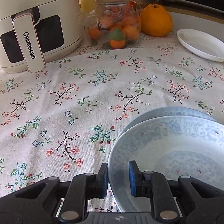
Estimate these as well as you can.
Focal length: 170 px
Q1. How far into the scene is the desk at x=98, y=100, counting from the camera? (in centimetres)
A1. 26 cm

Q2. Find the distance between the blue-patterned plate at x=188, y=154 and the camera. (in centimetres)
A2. 18 cm

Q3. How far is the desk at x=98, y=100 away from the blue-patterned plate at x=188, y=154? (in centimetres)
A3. 16 cm

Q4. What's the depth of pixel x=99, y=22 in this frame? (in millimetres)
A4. 329 mm

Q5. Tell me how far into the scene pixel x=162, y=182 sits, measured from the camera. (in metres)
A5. 0.09 m

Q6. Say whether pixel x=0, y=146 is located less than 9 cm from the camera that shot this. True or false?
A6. False

